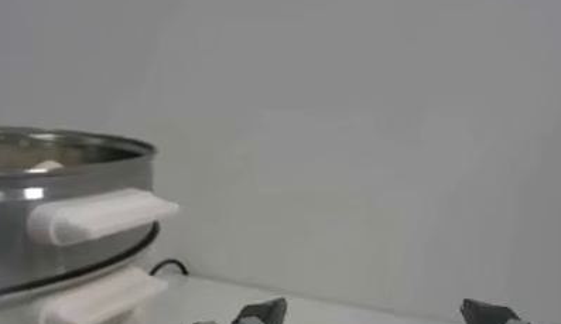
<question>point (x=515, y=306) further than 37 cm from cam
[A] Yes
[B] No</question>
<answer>A</answer>
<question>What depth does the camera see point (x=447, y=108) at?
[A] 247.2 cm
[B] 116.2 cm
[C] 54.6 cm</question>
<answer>C</answer>
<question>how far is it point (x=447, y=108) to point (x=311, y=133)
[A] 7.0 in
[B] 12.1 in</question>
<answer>A</answer>
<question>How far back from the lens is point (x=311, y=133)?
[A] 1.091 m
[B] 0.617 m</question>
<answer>B</answer>
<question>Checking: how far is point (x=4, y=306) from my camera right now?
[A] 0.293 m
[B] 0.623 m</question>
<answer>A</answer>
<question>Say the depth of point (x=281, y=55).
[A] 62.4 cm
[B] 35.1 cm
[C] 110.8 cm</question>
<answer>A</answer>
